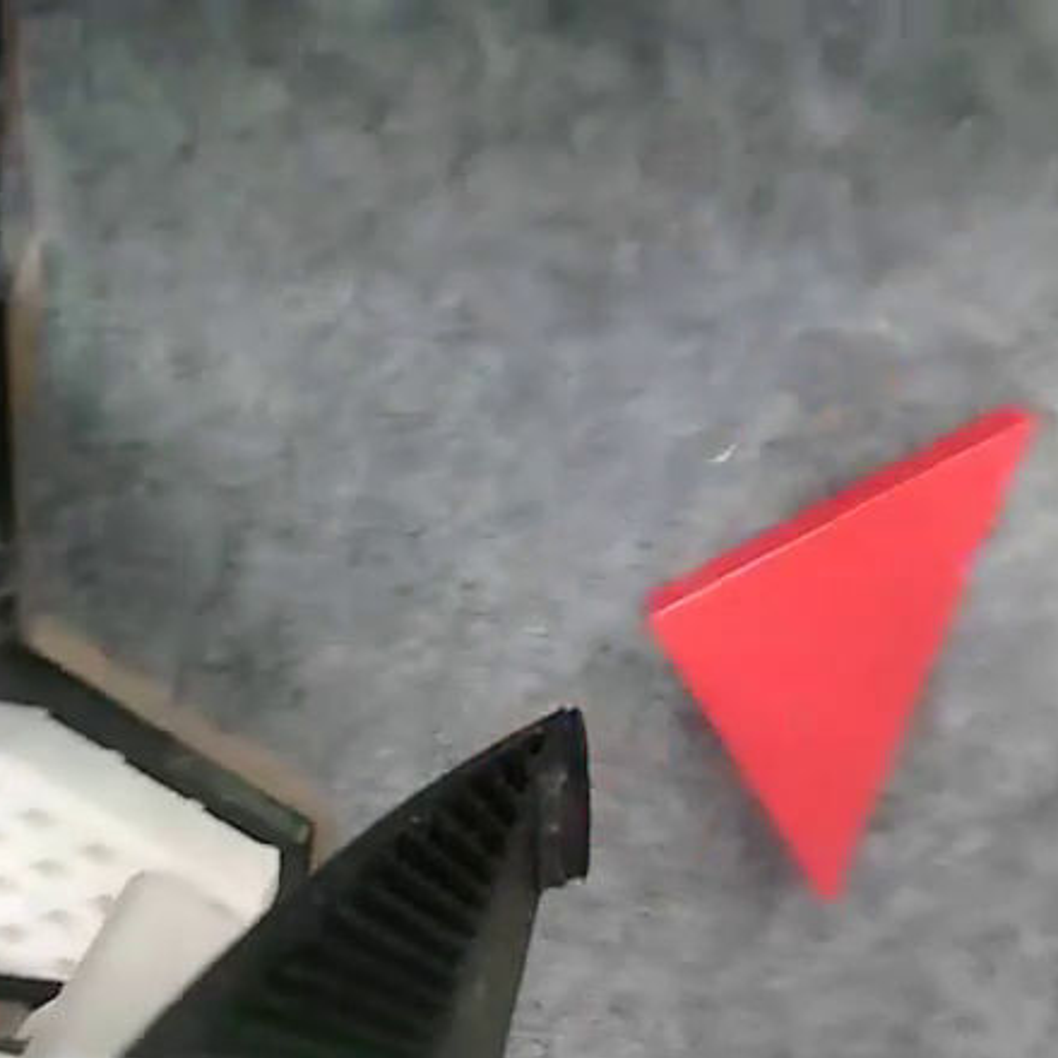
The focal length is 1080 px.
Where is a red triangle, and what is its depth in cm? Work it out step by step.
Location: (801, 638)
Edge pixels: (709, 564), (933, 658)
Size in the image = sqrt((933 - 709)**2 + (658 - 564)**2) = 243 px
Actual size ~ 4.3 cm
Distance = focal length * actual size / size in the image = 1080 * 4.3 / 243 = 19.1 cm
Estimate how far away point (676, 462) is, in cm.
17.4
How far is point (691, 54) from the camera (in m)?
0.152
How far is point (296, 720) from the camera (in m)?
0.186
